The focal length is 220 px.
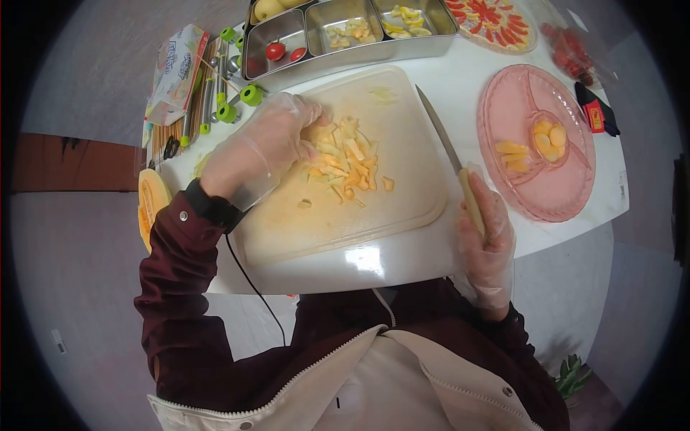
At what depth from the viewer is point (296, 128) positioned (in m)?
0.235

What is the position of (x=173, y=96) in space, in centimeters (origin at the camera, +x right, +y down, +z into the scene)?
(-33.2, -21.3, 27.4)

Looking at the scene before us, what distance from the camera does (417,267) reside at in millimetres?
296

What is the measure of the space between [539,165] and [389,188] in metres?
0.229

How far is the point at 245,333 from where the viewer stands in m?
1.203

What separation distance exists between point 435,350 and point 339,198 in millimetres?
216

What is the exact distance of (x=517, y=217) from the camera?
25.5 cm

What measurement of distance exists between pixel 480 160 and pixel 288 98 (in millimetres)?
262

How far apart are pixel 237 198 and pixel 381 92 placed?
0.780 feet

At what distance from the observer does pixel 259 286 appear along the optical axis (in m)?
0.340

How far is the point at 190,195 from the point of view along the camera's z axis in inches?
7.62

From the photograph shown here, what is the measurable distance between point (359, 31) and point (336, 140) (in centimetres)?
20.2

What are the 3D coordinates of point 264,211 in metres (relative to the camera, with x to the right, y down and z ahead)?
(-0.130, 0.002, 0.317)

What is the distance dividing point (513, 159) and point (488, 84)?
114 millimetres

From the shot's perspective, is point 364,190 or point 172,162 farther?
point 172,162

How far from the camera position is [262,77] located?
0.270m

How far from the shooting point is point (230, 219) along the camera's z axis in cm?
24.4

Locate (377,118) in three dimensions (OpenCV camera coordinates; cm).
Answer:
(3.6, -12.6, 28.4)

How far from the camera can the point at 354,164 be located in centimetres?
28.8
